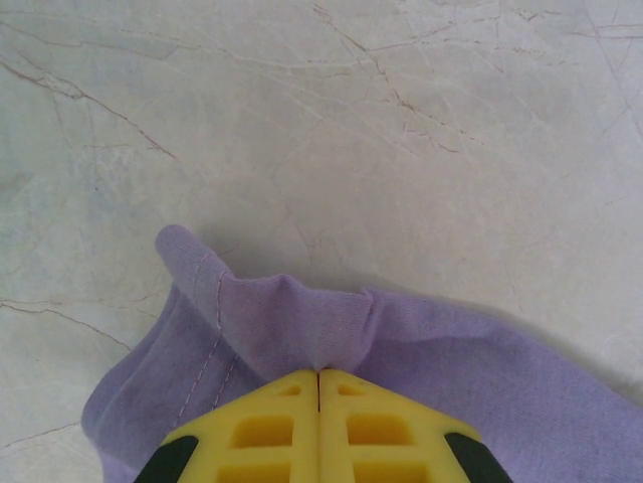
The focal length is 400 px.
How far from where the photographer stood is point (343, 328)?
9.8 centimetres

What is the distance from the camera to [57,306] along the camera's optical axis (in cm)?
10.8

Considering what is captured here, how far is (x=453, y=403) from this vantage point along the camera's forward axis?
0.100 metres

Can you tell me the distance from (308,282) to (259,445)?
42 millimetres

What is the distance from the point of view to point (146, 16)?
9.9cm

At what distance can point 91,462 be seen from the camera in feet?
0.367

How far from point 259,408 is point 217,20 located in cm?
9.1

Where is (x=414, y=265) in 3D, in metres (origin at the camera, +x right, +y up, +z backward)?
(0.025, -0.006, -0.101)

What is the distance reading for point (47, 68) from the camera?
102mm

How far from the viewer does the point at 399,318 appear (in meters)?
0.100

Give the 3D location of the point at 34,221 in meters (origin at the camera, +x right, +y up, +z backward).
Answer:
(-0.076, 0.006, -0.106)

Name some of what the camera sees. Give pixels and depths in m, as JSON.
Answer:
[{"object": "purple cloth", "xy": [301, 332], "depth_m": 0.097}]

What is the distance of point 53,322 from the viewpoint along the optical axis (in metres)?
0.108

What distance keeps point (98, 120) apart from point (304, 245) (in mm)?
63
